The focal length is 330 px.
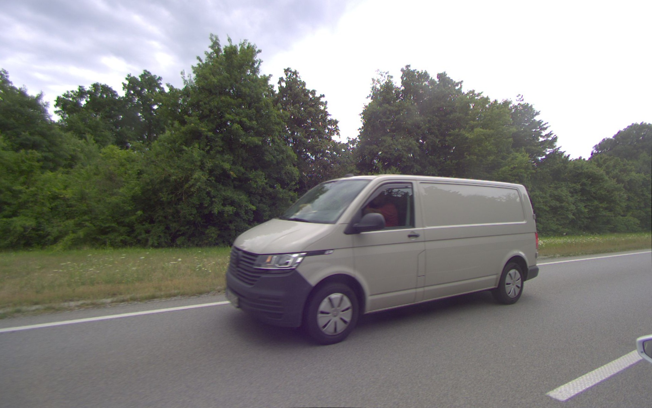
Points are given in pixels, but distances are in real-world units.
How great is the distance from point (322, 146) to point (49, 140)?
106ft

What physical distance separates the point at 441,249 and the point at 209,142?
52.9 ft

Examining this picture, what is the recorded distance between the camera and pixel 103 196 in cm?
1519

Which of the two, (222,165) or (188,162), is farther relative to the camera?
(222,165)

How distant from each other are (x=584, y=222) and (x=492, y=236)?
35.1 m

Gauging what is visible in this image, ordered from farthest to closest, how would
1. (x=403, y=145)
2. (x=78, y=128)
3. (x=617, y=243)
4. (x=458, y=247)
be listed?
(x=78, y=128), (x=403, y=145), (x=617, y=243), (x=458, y=247)

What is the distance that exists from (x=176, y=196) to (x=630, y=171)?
1789 inches

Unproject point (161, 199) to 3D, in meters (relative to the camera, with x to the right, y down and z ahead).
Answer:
(-7.80, -0.30, 15.65)

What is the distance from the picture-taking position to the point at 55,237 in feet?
46.6

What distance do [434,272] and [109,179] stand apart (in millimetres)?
16028

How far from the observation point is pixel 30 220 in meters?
13.5

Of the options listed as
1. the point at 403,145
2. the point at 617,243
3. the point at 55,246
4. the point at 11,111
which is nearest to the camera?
the point at 55,246

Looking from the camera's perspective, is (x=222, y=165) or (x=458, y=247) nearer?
(x=458, y=247)

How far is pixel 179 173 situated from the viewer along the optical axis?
15163 millimetres

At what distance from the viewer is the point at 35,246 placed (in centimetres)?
1405

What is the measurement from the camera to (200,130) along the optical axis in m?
16.6

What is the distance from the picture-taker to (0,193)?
45.4 feet

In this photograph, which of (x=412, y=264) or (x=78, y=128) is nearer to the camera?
(x=412, y=264)

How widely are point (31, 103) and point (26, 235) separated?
27.9m

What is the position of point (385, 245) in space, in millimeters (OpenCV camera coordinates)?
(707, 467, 4150)

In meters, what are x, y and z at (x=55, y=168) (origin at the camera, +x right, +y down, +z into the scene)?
(-15.15, -2.00, 18.55)

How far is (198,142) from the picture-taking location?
15907mm

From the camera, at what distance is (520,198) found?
5.72 metres
